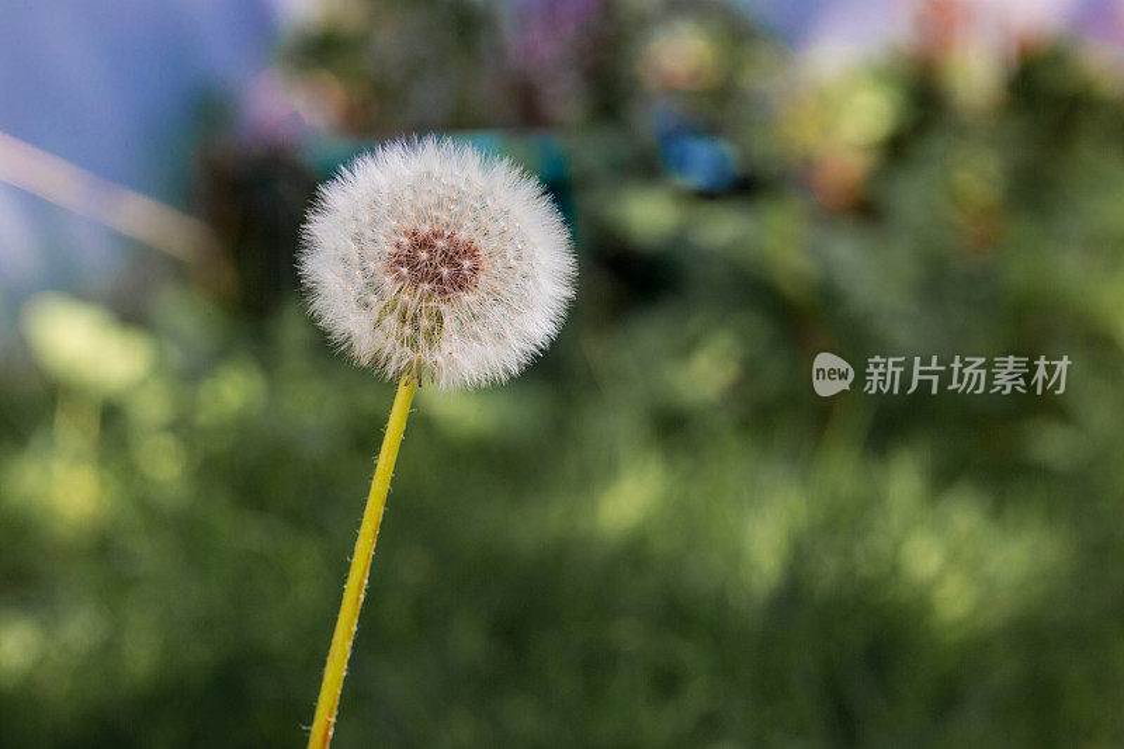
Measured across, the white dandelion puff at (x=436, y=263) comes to 1.8 inches.
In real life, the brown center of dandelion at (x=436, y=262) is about 0.6 inches long.
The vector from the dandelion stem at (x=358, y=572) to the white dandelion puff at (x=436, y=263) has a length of 2.2 inches.
